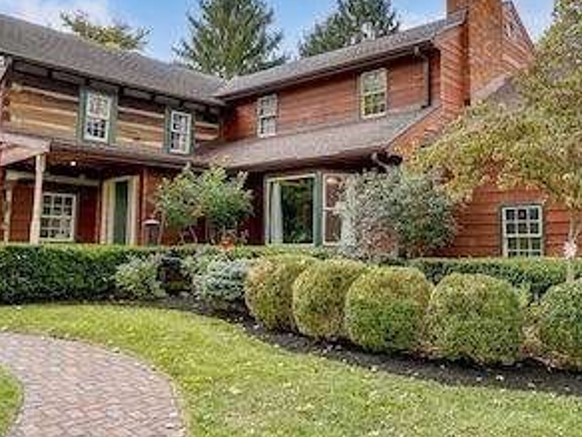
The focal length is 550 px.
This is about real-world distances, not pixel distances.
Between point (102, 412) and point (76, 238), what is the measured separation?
13705mm

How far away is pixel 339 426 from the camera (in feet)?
13.9

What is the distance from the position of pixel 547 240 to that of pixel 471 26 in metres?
6.60

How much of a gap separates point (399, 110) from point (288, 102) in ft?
14.1

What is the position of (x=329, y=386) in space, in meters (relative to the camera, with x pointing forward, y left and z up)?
(5.21, -0.39, -1.53)

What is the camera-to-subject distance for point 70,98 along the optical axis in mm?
16678

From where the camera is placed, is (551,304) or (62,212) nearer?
(551,304)

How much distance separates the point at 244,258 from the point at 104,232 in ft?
26.1

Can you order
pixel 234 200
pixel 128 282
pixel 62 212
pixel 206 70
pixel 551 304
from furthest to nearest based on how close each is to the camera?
pixel 206 70 > pixel 62 212 > pixel 234 200 > pixel 128 282 > pixel 551 304

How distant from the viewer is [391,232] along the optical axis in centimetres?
1132

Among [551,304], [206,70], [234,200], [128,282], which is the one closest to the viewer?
[551,304]

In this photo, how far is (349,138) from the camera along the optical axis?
13.6m

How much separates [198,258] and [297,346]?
4886 mm

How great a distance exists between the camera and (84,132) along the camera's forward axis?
1672 centimetres

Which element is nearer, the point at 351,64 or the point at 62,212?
the point at 351,64

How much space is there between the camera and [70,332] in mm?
8283

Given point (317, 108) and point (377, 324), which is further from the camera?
point (317, 108)

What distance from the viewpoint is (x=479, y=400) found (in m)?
4.60

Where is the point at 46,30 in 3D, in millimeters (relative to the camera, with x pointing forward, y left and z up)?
(18959, 7152, 5801)

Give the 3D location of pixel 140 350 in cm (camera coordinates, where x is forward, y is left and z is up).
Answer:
(708, 163, -150)

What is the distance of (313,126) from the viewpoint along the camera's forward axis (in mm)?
16147

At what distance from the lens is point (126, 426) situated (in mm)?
4646

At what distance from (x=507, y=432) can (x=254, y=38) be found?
33.8m
